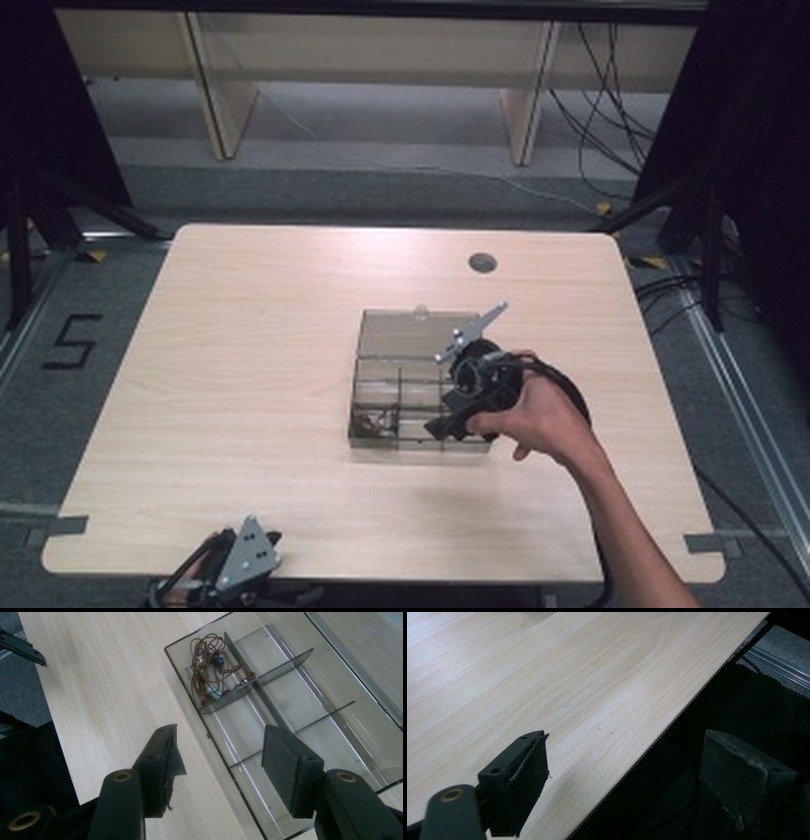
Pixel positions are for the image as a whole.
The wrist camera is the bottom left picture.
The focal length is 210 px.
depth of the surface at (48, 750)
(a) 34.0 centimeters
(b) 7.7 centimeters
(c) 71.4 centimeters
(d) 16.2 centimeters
a
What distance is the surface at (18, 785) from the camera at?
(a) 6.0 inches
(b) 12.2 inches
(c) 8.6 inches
b
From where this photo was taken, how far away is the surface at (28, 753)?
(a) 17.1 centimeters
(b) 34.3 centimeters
b
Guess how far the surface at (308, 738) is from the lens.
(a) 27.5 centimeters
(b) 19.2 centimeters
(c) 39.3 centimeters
b
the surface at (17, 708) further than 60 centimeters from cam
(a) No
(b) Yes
b
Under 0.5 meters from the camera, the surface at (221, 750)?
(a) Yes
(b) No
a
